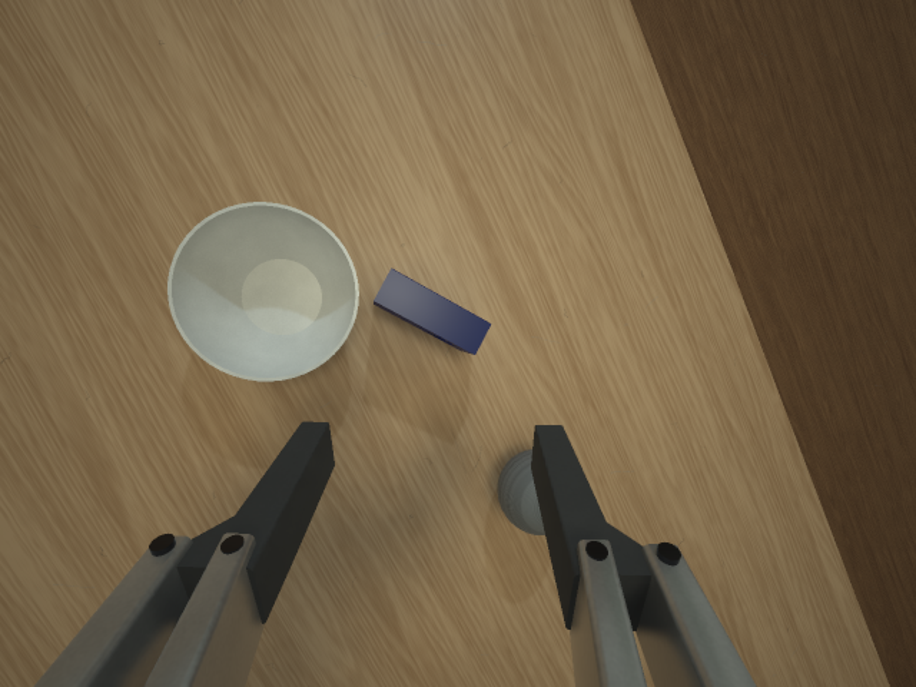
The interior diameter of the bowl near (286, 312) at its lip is 9.8cm.
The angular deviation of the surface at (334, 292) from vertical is 37 deg.
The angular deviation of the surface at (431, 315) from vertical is 90 deg.
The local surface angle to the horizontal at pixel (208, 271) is 57 deg.
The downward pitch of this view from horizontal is 78 deg.
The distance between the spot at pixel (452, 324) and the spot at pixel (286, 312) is 11.3cm.
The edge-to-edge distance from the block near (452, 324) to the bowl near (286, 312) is 0.9cm.
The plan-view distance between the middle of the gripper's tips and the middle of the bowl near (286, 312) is 9.8cm.
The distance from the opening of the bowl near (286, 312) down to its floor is 4.0cm.
